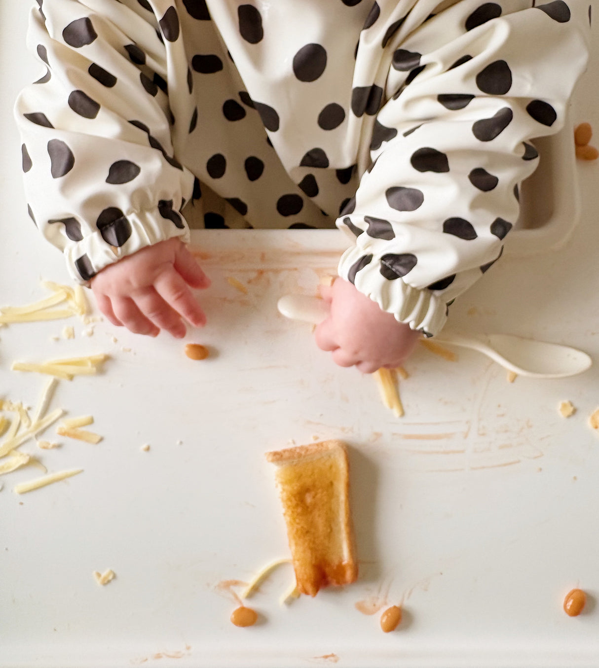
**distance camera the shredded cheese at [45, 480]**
44.3 cm

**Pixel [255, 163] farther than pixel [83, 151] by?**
11.5 cm

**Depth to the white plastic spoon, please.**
45.4 cm

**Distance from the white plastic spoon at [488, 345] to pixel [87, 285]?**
18.3 cm

